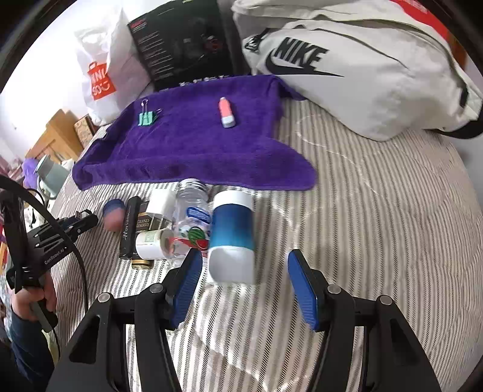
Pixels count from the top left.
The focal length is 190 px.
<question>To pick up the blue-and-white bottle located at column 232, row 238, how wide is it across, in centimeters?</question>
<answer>The blue-and-white bottle located at column 232, row 238: about 3.4 centimeters.</answer>
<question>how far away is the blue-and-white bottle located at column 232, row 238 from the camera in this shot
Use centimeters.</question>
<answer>Around 13.2 centimeters.</answer>
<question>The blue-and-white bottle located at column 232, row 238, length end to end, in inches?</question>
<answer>That's around 2.9 inches.</answer>
